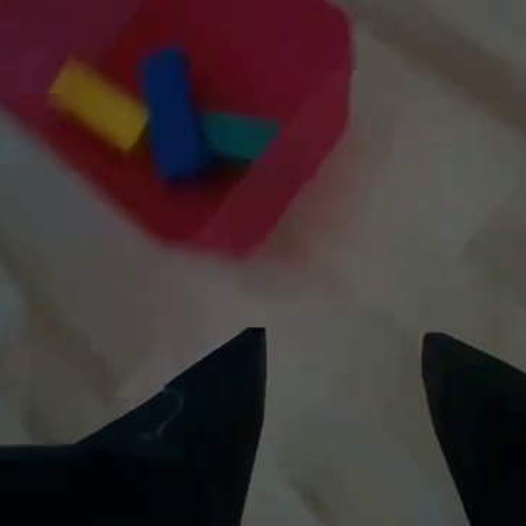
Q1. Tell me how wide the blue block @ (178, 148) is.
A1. Approx. 2.6 centimeters.

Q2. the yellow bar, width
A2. Approx. 2.8 centimeters.

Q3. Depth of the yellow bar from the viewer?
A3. Approx. 28.1 centimeters.

